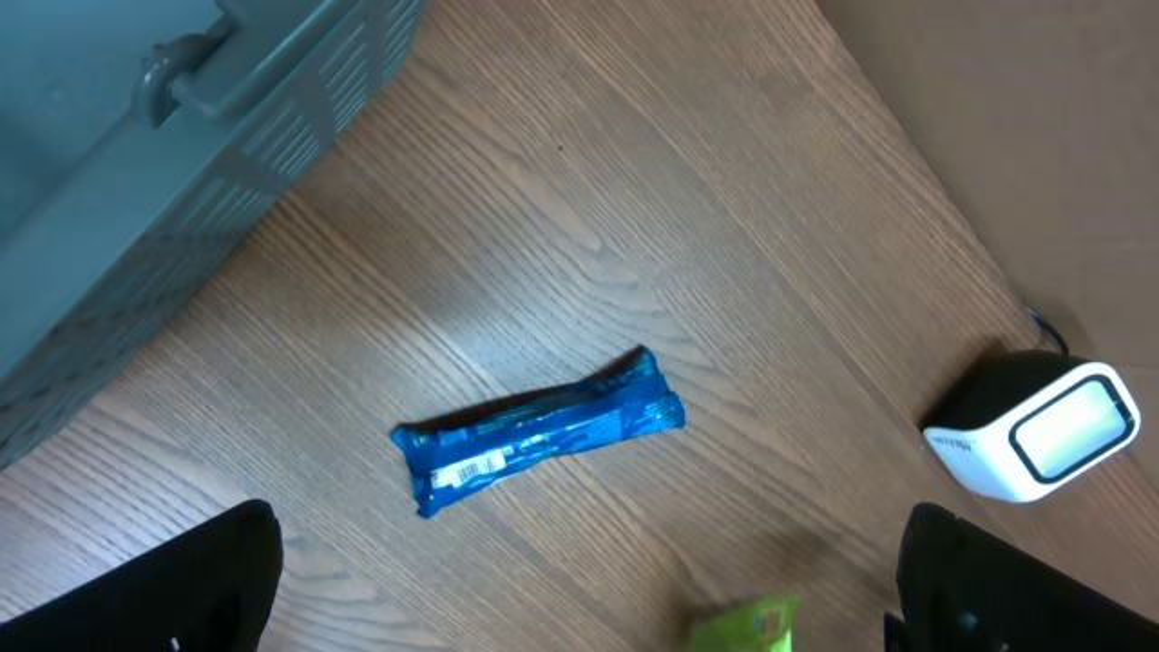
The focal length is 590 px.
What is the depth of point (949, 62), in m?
0.42
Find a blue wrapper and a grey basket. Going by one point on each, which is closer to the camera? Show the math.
Blue wrapper: at (618, 406), depth ≈ 40.2 cm
Grey basket: at (122, 227), depth ≈ 15.9 cm
Comparison: 15.9 < 40.2
Closer: grey basket
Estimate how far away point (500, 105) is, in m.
0.39
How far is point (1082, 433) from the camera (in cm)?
46.0
